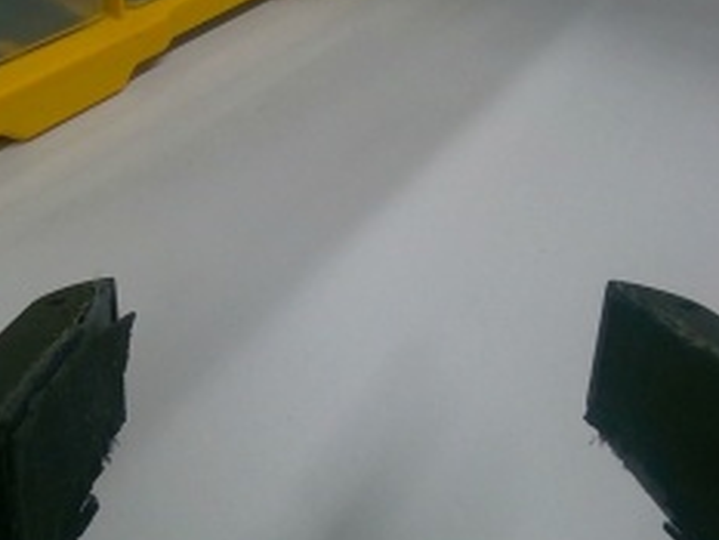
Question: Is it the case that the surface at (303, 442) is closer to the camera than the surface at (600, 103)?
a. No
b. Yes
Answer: b

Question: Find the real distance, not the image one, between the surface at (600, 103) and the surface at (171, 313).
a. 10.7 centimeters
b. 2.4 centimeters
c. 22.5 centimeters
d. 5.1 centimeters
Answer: c

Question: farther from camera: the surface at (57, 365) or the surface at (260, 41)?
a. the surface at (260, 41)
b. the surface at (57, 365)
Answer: a

